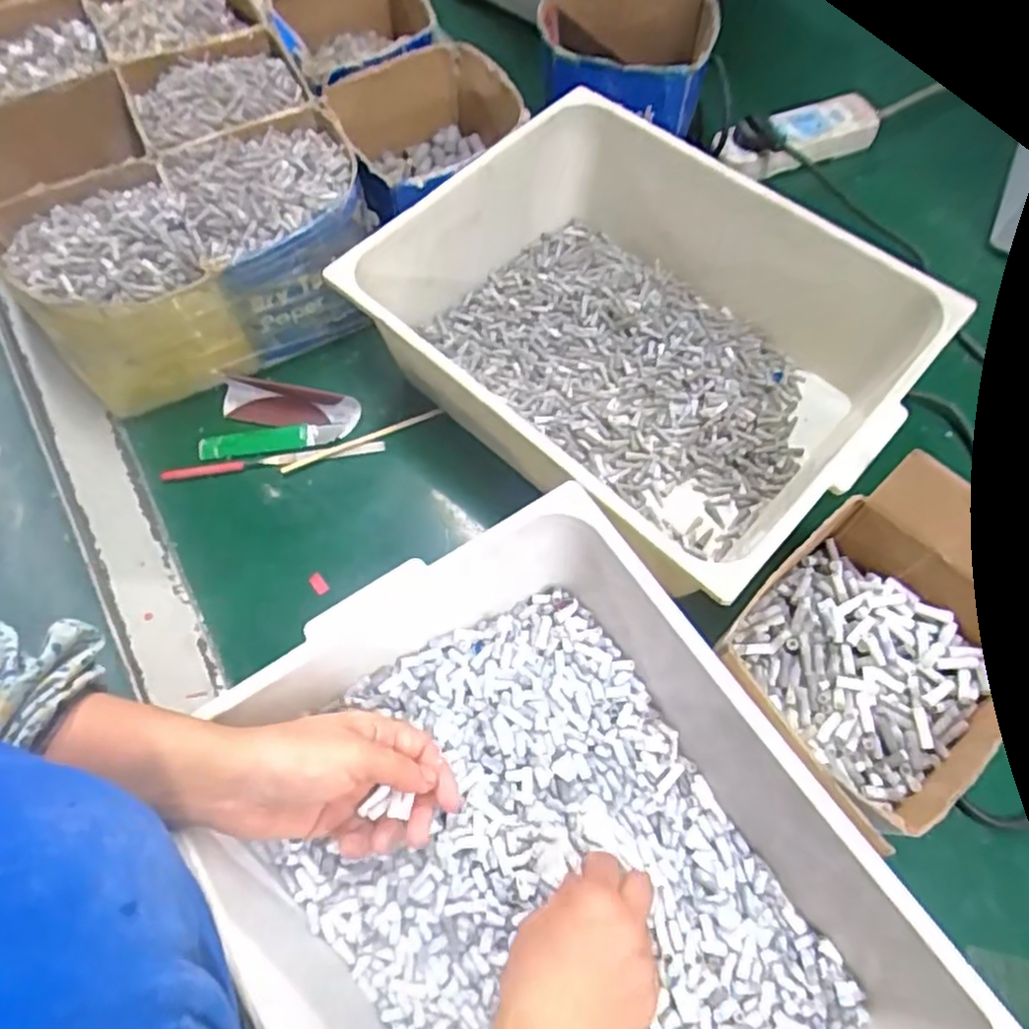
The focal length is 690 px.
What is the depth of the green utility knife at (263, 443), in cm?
56.8
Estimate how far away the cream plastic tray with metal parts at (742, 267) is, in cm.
51.8
